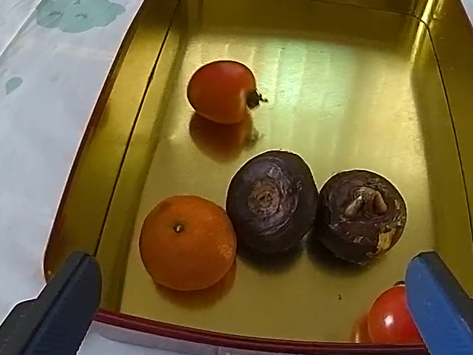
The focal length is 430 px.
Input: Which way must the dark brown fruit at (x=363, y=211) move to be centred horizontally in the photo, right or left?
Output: left
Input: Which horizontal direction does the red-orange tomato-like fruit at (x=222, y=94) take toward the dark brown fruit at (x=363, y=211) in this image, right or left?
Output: right
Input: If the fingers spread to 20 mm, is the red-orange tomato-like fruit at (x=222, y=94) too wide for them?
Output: Yep
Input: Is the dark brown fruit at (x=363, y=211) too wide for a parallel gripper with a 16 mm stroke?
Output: Yep
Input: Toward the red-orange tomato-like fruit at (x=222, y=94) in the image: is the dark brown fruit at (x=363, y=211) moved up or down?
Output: up
